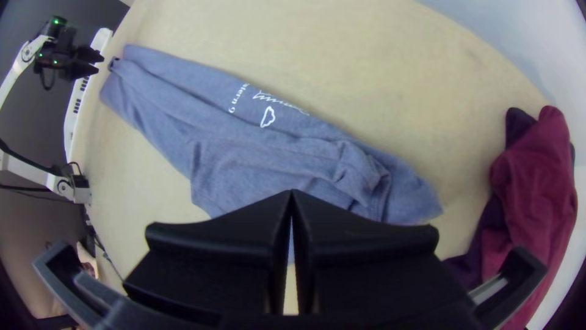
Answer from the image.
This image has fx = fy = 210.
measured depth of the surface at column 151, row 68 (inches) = 13
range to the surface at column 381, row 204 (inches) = 7
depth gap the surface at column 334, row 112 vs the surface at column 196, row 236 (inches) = 7
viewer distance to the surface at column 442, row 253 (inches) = 6
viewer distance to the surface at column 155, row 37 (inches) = 13
